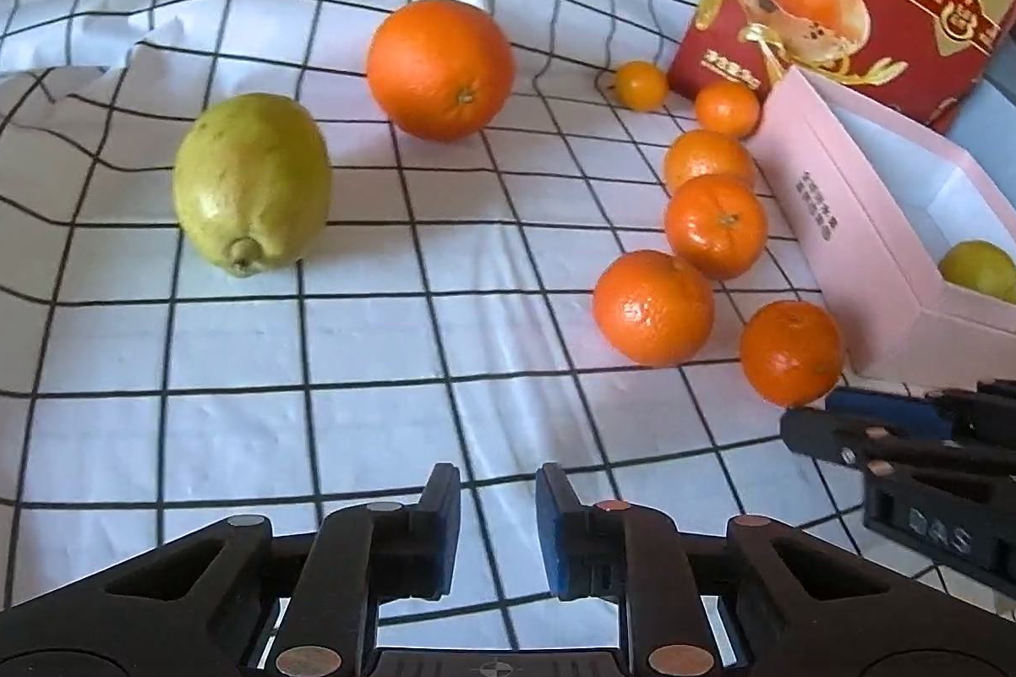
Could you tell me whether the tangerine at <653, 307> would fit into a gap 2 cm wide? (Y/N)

N.

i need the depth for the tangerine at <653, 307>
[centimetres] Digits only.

21.2

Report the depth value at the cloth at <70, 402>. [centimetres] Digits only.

16.7

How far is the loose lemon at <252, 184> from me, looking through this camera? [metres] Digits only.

0.182

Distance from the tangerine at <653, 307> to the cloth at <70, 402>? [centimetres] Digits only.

19.6

